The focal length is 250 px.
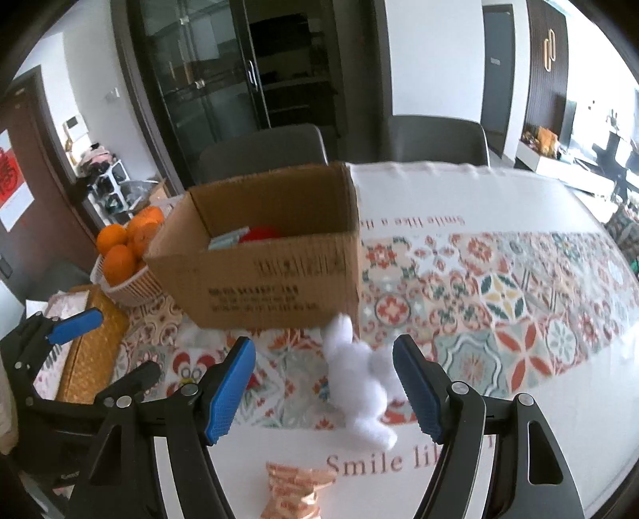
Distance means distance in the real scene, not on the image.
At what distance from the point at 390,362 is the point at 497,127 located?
10.686 ft

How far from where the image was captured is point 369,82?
115.7cm

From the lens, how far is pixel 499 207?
1.428 feet

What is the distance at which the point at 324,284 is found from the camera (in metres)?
0.24

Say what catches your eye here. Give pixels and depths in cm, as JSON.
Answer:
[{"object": "cardboard box", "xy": [272, 276], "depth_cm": 23.0}, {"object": "patterned tablecloth", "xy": [499, 296], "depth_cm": 30.3}, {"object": "white plush rabbit", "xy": [362, 383], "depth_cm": 21.1}]

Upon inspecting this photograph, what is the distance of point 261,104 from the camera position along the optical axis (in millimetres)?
1173

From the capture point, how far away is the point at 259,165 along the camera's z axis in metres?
0.61

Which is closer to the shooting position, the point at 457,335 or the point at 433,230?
the point at 457,335

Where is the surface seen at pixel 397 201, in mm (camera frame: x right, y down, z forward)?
(153, -152, 475)

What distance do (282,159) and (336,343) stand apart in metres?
0.53

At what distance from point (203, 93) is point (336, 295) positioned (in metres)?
1.59

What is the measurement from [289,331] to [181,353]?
0.557 feet

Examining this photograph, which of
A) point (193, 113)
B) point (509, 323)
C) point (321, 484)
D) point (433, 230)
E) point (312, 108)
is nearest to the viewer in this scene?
point (321, 484)

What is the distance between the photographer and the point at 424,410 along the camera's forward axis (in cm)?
7.4

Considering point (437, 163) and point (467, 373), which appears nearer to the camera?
point (467, 373)

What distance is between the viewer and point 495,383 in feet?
0.74

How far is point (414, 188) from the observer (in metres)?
0.50

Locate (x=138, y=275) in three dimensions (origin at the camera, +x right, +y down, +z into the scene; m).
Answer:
(-0.302, 0.000, 0.321)
